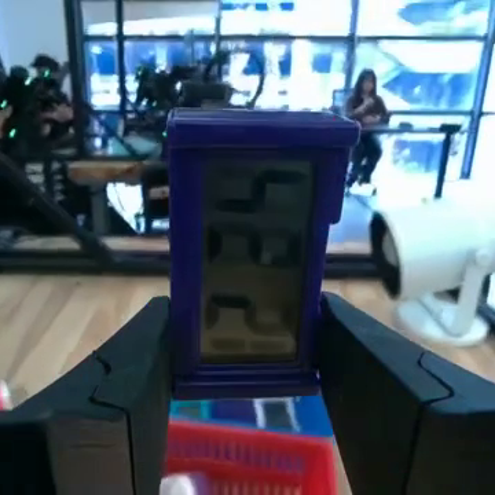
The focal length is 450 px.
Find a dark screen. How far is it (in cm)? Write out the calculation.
Pixel: (252, 261)
Edges: (204, 260), (303, 262)
Size in pixels = √((303 − 204)² + (262 − 260)²) = 99 px
Real size ≈ 2.0 cm
Depth = focal length × real size ÷ size in pixels = 450 × 2.0 ÷ 99 = 9.1 cm
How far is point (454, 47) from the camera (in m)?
4.008
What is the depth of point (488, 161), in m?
4.157
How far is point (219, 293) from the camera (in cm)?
9.0
